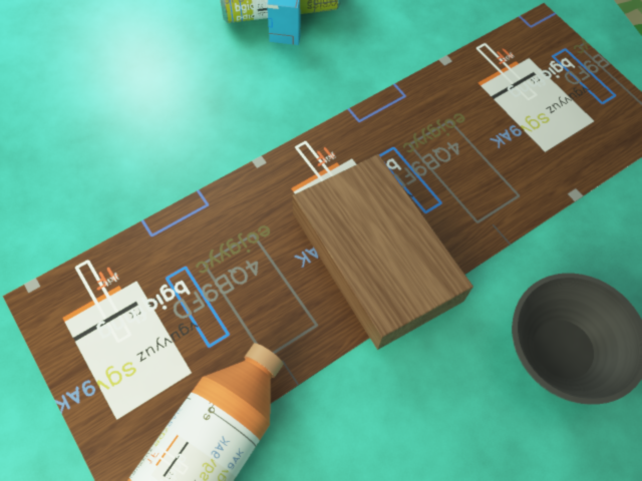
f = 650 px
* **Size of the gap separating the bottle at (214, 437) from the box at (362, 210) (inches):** 3.2
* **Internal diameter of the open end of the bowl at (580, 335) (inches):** 4.1
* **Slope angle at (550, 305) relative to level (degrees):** 50
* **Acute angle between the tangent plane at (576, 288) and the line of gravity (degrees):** 27
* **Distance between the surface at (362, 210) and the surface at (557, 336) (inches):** 8.2
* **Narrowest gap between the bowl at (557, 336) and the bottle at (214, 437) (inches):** 7.6
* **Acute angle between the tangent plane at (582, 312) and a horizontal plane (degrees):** 48
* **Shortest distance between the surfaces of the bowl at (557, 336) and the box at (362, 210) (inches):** 1.5
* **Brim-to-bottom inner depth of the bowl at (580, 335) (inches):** 1.5
